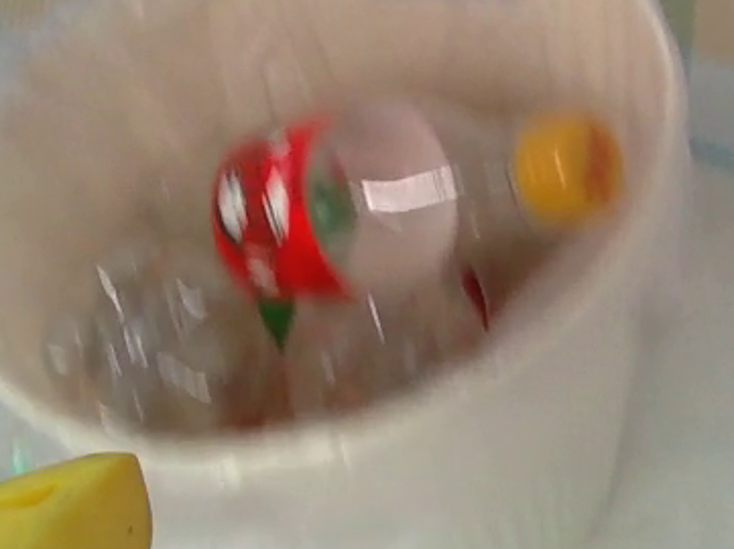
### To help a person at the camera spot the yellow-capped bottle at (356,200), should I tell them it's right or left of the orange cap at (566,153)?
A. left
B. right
A

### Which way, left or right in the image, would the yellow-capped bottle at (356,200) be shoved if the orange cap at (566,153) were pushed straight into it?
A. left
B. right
A

